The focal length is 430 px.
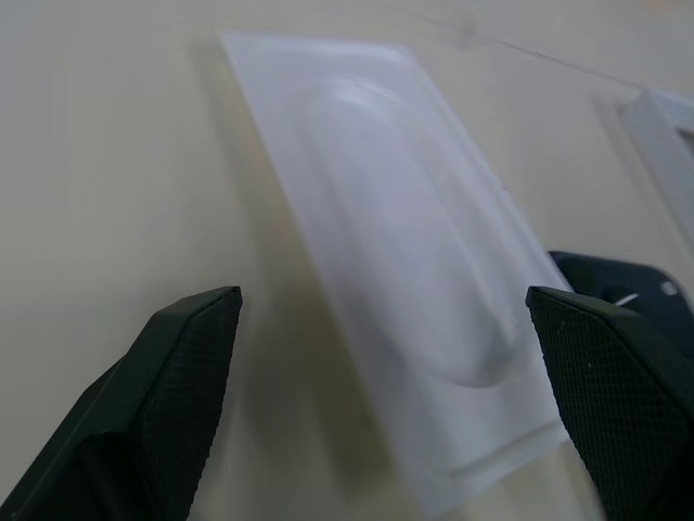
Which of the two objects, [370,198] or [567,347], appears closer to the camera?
[567,347]

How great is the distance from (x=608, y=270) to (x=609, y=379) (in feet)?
0.400

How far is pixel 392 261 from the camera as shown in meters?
0.141

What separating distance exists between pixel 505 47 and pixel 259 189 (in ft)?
0.704

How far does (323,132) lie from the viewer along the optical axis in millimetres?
161

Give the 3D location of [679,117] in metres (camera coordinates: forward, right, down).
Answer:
(0.290, 0.229, -0.100)

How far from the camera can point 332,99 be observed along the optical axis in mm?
175

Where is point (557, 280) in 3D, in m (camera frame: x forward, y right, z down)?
(0.155, 0.077, 0.006)

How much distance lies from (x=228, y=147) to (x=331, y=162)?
36mm

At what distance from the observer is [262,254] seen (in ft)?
0.413

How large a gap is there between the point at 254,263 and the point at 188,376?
5.6 cm

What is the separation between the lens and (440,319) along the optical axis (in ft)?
0.442

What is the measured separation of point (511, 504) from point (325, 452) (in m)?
0.047

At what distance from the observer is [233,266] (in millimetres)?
121

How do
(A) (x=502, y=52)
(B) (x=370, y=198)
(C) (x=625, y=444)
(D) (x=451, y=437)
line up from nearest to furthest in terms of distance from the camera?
1. (C) (x=625, y=444)
2. (D) (x=451, y=437)
3. (B) (x=370, y=198)
4. (A) (x=502, y=52)

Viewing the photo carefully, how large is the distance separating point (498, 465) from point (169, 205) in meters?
0.116

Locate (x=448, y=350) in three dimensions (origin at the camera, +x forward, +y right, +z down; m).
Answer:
(0.129, 0.031, 0.026)

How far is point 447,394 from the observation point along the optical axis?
0.393 feet

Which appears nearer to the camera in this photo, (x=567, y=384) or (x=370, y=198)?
(x=567, y=384)

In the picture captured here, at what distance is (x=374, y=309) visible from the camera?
0.419 feet

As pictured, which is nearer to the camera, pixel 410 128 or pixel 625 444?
pixel 625 444

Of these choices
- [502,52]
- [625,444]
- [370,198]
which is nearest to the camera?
[625,444]

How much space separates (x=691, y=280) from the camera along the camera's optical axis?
202 millimetres
